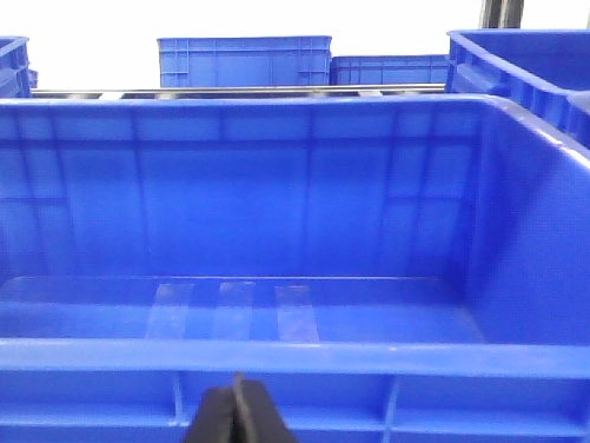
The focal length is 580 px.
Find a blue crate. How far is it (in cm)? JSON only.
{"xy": [192, 61], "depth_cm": 146.1}
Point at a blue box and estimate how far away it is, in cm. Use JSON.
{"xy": [377, 70], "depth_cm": 176.5}
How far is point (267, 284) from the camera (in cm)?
51.2
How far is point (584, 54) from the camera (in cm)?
73.3
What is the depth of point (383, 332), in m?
0.453
